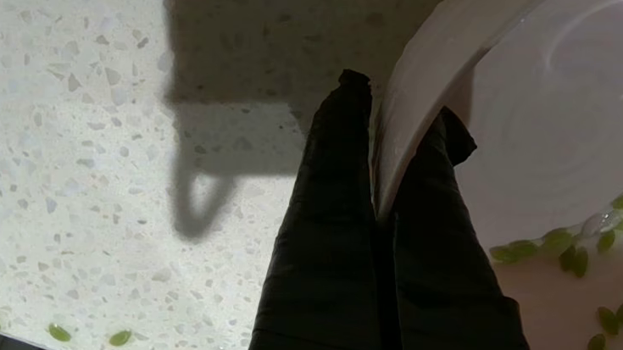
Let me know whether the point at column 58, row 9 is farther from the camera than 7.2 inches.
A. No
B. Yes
A. No
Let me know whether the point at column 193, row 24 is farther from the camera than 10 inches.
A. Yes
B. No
B. No
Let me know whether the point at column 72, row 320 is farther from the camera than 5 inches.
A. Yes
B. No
A. Yes
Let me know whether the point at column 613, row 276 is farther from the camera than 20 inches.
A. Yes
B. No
B. No
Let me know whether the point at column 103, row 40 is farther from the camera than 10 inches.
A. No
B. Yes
A. No
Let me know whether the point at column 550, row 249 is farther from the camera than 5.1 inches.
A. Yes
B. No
A. Yes
